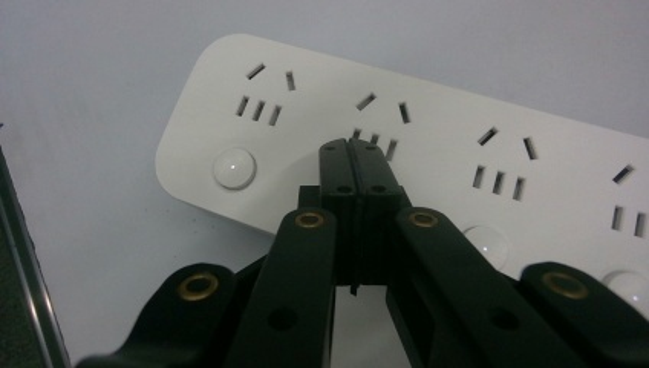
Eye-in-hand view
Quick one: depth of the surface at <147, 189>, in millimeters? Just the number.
150

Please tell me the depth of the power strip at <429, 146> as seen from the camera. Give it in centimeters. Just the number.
11.3

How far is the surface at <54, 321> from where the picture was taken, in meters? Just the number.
0.139

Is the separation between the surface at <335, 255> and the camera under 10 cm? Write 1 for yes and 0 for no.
1

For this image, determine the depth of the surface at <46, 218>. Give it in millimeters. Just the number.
150

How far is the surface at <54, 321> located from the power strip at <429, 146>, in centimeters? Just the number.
16.7

